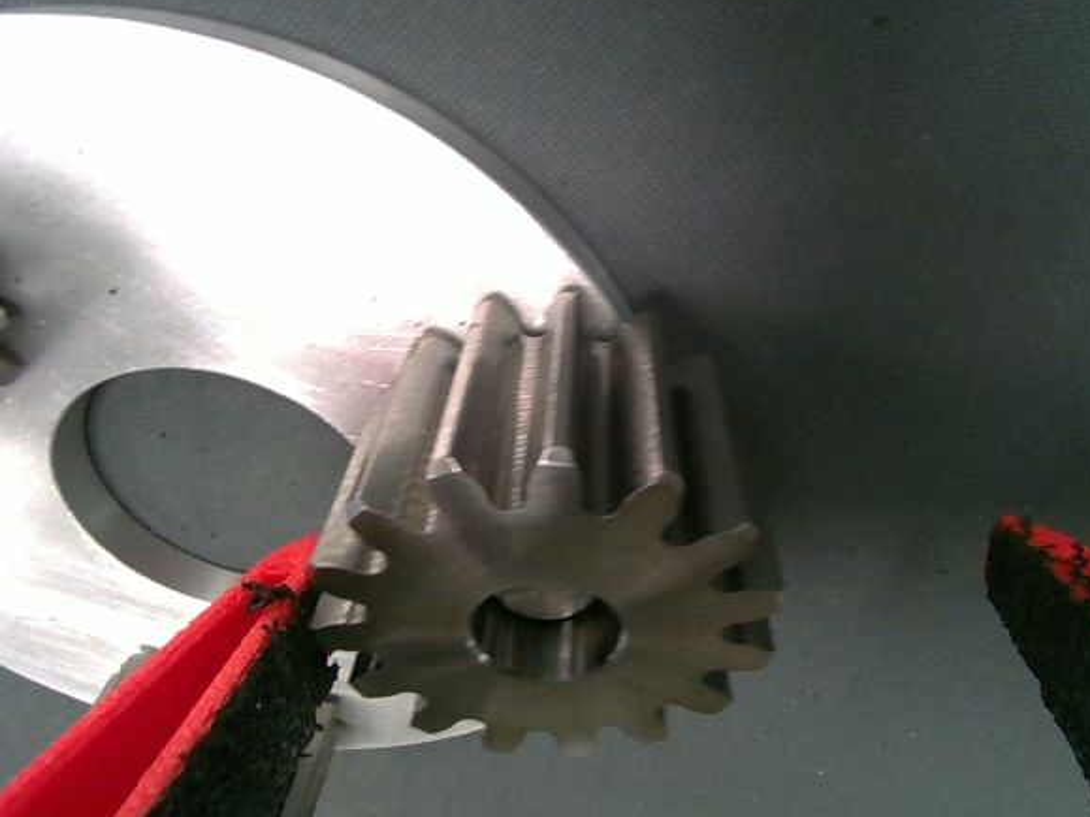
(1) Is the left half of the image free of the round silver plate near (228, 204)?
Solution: no
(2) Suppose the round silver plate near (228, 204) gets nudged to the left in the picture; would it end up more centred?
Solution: no
